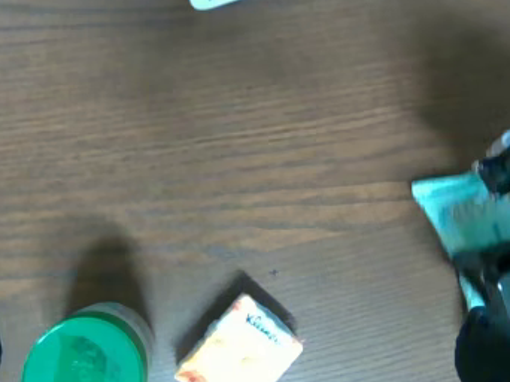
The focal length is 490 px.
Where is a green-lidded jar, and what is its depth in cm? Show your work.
Pixel: (90, 357)
Opposite edges: (24, 367), (148, 367)
Size in pixels = 148 - 24 = 124 px
Physical size: about 6.5 cm
Depth = focal length * physical size / size in pixels = 490 * 6.5 / 124 = 25.7 cm
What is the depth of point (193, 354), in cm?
31.7
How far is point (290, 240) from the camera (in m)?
0.362
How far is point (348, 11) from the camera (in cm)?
40.0
